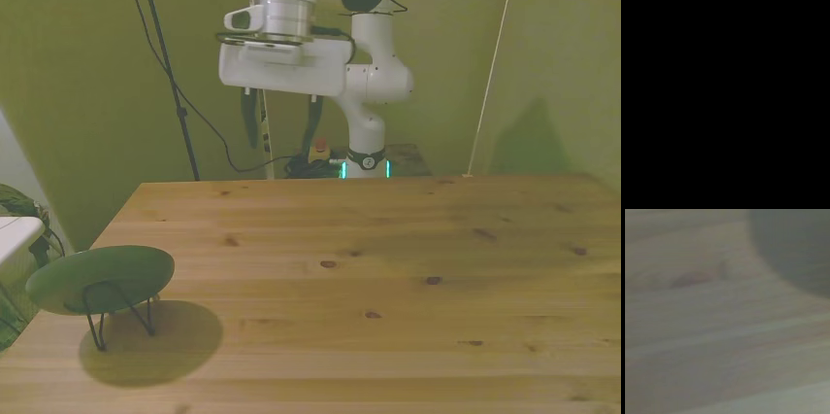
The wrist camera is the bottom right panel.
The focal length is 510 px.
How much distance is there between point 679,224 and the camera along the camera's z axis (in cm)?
41.2

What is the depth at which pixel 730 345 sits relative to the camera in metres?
0.385

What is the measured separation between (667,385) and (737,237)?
132 mm

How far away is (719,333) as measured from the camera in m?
0.387

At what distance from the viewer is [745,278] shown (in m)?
0.405

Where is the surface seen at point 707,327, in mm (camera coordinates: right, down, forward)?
(-15, 12, 387)

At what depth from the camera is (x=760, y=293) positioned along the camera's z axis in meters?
0.403

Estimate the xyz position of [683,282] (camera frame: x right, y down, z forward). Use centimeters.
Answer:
(-3.3, -2.3, 39.6)

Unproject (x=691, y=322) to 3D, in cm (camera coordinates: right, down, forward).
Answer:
(-2.7, 0.8, 38.6)

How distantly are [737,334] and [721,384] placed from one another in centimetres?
4.1

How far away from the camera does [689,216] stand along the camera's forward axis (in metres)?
0.417

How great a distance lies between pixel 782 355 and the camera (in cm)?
39.0

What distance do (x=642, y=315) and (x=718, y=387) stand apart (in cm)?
7.8

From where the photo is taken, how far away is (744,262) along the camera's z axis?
0.410 meters

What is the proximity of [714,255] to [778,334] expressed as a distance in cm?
8.0

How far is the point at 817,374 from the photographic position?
38.9 cm

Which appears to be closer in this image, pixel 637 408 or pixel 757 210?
pixel 637 408

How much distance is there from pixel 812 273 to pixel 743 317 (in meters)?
0.068

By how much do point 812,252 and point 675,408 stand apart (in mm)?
167
